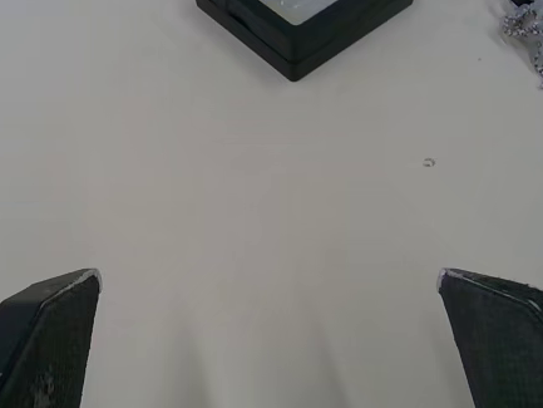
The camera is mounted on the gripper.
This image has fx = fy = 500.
the surface at x=265, y=291 depth estimate:
0.15 metres.
distance from the surface at x=247, y=330 to the surface at x=478, y=325:
0.07 metres.
nearer to lens (the surface at x=247, y=330 / the surface at x=478, y=325):
The surface at x=478, y=325.
front-most of the surface at x=329, y=49, the surface at x=287, y=363:
The surface at x=287, y=363.
camera range to the surface at x=286, y=67:
0.20 metres.
distance camera to the surface at x=291, y=381:
0.14 metres.
distance from the surface at x=265, y=291 to the surface at x=287, y=363:
0.02 metres.
